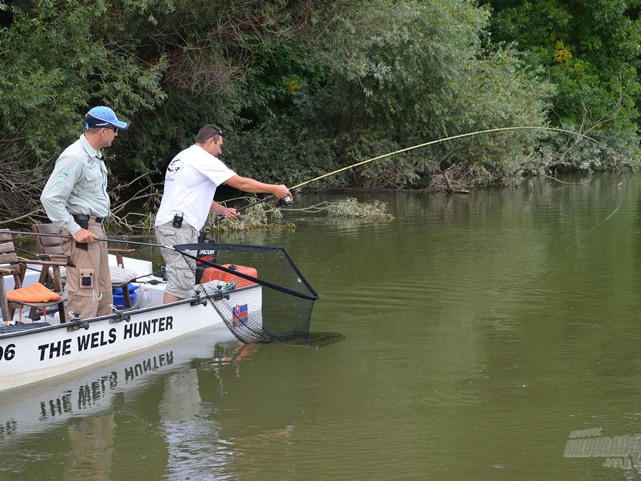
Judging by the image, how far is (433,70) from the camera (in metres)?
42.0

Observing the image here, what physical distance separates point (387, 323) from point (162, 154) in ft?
86.7

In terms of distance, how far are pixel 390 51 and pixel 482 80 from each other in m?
5.76

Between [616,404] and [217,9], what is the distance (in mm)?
23240

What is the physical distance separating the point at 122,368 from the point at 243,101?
29840 millimetres

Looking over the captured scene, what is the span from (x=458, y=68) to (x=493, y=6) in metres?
32.0

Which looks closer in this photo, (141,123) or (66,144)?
(66,144)

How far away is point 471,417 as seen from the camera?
1129cm

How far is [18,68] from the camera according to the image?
27993 mm

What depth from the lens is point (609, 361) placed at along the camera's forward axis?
13.7 meters

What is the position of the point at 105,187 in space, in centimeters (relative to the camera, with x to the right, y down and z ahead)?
(-176, -43, 1347)

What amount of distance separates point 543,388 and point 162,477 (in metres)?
3.85

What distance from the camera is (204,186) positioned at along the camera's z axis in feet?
47.7

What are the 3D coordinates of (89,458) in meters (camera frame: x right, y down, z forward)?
(-1.43, 1.34, 10.17)

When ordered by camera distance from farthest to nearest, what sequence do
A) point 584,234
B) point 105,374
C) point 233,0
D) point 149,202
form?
1. point 149,202
2. point 233,0
3. point 584,234
4. point 105,374

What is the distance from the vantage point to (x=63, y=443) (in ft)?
35.0

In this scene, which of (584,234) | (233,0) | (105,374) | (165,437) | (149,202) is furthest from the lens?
(149,202)

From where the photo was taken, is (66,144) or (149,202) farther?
(149,202)

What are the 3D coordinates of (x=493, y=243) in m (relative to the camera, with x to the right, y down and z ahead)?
(2.79, 0.05, 26.42)

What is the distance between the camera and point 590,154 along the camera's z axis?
58.8 m

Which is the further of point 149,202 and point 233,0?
point 149,202

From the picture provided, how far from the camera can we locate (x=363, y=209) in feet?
113

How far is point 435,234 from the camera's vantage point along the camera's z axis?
28.7 metres
